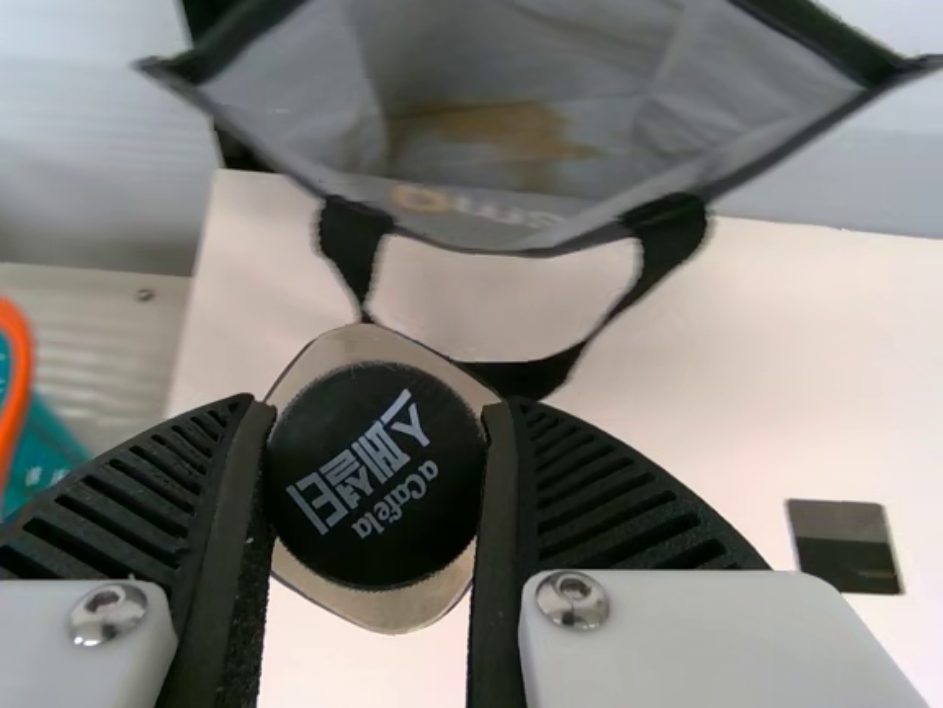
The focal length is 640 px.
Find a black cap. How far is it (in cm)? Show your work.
Position in the image: (375, 473)
Edge pixels: (361, 587), (386, 363)
Apparent size = √((386 - 361)² + (587 - 363)²) = 225 px
Real size ≈ 3.7 cm
Distance from the camera = focal length · real size / apparent size = 640 · 3.7 / 225 = 10.5 cm
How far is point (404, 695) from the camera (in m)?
0.31
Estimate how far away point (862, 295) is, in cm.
43.7
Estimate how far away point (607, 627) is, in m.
0.07
